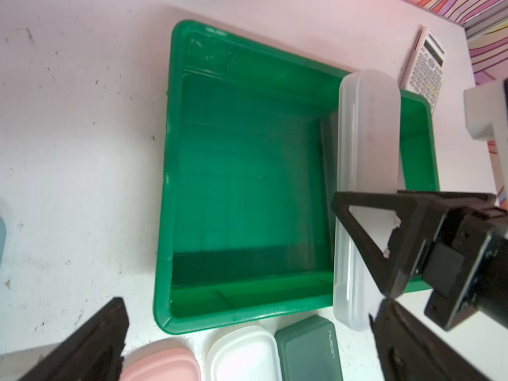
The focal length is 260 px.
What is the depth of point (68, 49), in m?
0.245
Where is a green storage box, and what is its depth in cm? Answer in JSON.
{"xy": [245, 253], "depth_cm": 28.6}
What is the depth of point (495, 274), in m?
0.150
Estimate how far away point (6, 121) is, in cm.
21.6
